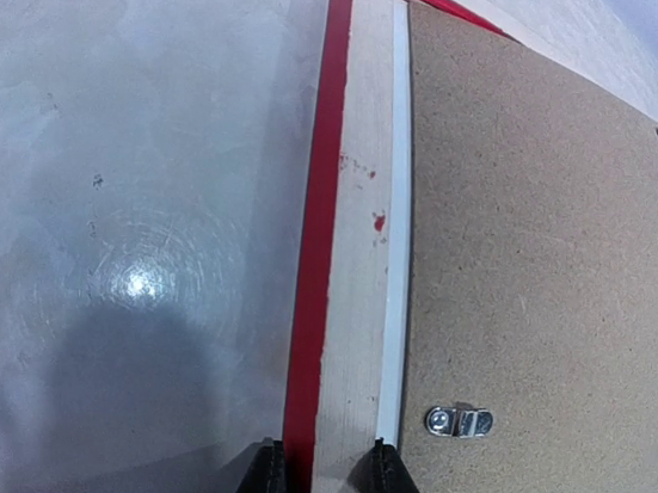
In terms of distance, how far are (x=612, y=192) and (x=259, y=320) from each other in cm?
17.3

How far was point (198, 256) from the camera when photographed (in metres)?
0.098

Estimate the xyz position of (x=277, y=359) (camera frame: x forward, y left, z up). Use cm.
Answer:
(10.1, 1.3, -2.8)

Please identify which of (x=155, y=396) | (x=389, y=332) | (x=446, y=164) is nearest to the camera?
(x=155, y=396)

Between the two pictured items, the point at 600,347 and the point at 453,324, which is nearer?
the point at 453,324

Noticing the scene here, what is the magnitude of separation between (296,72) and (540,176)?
99 mm

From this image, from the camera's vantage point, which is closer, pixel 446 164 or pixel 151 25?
pixel 151 25

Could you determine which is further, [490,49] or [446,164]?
[490,49]

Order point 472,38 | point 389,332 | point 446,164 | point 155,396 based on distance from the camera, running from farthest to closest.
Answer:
point 472,38
point 446,164
point 389,332
point 155,396

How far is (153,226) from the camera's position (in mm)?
94

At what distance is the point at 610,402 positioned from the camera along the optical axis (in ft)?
0.454

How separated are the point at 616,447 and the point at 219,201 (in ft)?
0.590

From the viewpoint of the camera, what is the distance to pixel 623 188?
176 mm

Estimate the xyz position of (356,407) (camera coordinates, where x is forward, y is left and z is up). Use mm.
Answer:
(87, -6, -35)

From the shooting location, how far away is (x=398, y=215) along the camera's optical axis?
0.118 metres

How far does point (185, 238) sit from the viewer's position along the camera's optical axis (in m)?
0.097

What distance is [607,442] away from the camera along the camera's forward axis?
13.3 centimetres

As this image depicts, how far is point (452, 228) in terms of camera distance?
0.124m

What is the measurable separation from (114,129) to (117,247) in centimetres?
3.1

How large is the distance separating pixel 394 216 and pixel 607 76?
251 mm

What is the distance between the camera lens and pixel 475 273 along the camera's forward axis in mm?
123

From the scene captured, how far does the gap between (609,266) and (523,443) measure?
0.294ft

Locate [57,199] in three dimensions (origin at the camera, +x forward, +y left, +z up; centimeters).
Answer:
(8.5, 6.4, 1.1)
